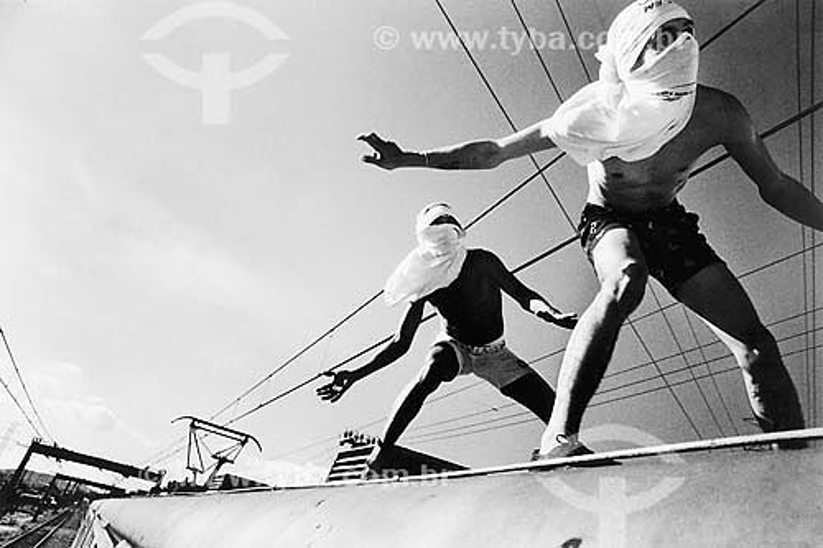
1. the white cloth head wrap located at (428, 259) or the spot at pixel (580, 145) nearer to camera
spot at pixel (580, 145)
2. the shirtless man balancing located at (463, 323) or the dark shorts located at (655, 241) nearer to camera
dark shorts
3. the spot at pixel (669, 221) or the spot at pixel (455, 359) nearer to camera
spot at pixel (669, 221)
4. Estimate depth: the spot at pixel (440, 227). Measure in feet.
11.9
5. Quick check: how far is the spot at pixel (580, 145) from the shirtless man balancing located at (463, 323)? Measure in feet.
5.2
